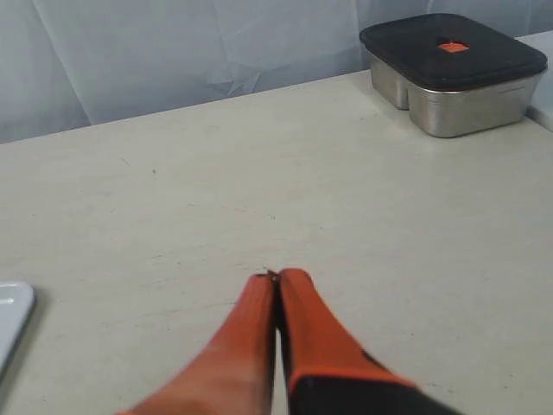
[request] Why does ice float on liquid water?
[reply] Ice floats because it is less dense than liquid water.
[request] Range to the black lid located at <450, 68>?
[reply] 44.7 cm.
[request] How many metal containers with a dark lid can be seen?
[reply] There is one.
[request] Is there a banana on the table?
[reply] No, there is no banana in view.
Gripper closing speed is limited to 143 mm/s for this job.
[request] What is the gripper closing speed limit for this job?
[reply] 143 mm/s
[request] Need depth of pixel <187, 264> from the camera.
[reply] 37.3 cm.
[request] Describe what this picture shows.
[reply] A gripper with reddish-orange fingers points over a mostly bare, pale tabletop, with a dark-lidded metal container at the upper right and part of a light-coloured object at the left edge.
